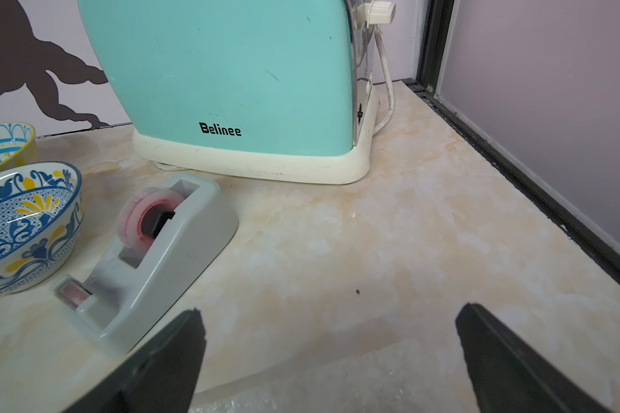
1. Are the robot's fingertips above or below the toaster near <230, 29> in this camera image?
below
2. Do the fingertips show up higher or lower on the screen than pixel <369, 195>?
lower
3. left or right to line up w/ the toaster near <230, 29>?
left
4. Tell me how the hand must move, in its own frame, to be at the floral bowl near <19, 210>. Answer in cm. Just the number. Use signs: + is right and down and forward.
(-29.0, 5.3, 14.2)
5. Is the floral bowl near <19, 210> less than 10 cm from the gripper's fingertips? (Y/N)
N
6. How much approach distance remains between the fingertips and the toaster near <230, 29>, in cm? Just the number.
16.6
